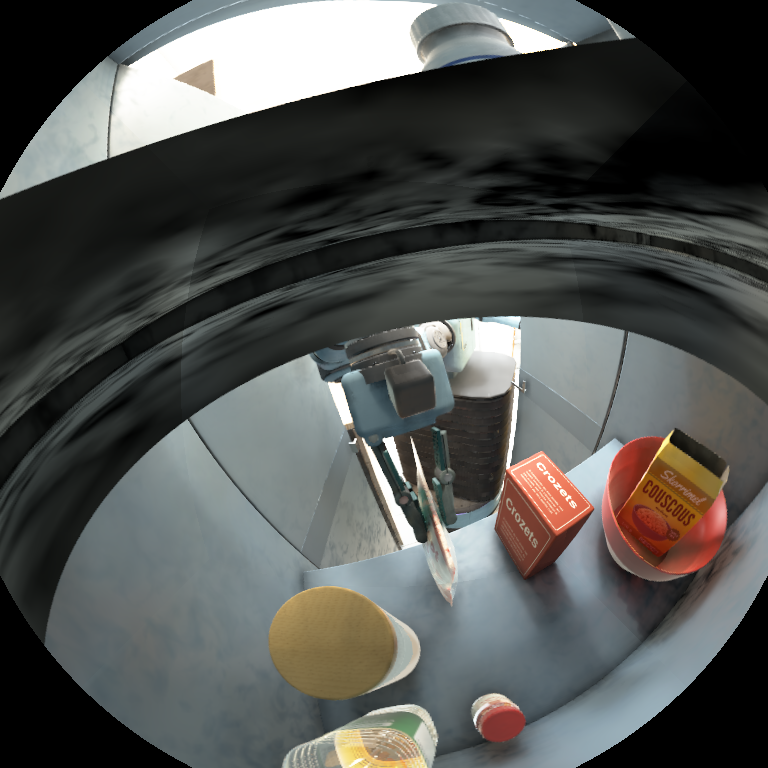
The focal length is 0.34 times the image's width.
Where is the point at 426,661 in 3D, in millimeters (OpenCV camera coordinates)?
(52, 336, 179)

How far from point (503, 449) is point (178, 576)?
95.4 cm

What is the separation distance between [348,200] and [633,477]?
1.660 feet

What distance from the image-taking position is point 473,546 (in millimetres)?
313

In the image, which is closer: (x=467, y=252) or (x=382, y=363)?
(x=467, y=252)

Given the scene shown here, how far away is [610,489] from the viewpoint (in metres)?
0.259

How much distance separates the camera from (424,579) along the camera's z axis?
0.287 m

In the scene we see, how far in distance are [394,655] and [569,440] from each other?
639mm

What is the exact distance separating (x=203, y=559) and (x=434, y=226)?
32.9cm

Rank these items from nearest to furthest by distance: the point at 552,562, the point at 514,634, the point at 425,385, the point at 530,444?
the point at 425,385, the point at 514,634, the point at 552,562, the point at 530,444

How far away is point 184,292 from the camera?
3.36 inches

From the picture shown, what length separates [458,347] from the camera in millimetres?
740

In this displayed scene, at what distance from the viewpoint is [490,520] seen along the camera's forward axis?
34.2 centimetres

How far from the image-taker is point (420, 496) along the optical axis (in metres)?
0.230

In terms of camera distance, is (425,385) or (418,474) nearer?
(425,385)

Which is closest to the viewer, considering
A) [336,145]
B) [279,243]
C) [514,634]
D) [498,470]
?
[336,145]

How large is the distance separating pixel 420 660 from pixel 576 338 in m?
0.625

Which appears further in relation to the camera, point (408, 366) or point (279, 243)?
point (408, 366)

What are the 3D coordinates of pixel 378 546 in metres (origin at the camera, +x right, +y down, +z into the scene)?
(-0.019, 0.548, 0.754)

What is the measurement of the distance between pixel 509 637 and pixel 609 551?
19.1 centimetres

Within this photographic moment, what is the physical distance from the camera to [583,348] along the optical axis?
1.404 ft

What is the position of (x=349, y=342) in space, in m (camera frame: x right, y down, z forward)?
(-0.027, -0.033, 0.203)

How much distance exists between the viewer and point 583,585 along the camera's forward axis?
19.6 cm
